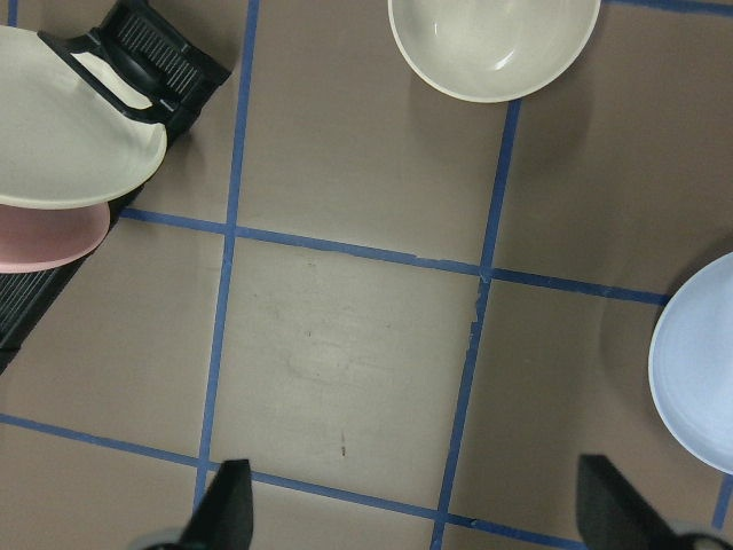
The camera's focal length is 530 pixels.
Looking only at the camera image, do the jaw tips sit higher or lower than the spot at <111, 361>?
The jaw tips are lower in the camera image.

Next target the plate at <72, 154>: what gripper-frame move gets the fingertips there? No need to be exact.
26cm to the left, 13cm up and 29cm forward, relative to the hand.

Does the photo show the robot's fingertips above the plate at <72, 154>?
No.

